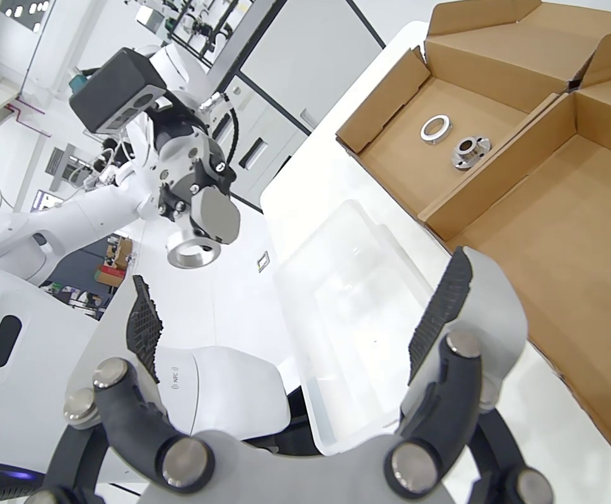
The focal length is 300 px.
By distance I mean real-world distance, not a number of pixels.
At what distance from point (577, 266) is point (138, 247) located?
5.65 m

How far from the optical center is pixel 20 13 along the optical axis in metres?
4.31

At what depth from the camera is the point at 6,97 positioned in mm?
4563

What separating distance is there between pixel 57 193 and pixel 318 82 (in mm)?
6156

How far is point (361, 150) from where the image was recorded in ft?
2.11

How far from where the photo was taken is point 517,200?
38.0 cm

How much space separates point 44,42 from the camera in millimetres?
4588

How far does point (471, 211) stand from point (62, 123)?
6.81 m

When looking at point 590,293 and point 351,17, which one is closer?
point 590,293

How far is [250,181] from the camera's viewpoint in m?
1.24

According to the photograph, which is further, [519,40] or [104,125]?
[519,40]

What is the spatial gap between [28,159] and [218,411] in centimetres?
670.4

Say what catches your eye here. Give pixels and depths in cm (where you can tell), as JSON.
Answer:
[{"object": "ring", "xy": [436, 128]}, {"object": "flanged hub", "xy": [470, 151], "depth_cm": 43.8}]

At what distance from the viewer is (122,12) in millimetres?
4649

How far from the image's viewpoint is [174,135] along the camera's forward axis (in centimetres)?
31.9

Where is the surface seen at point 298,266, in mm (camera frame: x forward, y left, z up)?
(530, 21, -28)

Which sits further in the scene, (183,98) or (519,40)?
(519,40)

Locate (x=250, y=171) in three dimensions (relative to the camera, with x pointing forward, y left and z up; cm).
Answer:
(120.0, 23.6, 31.6)
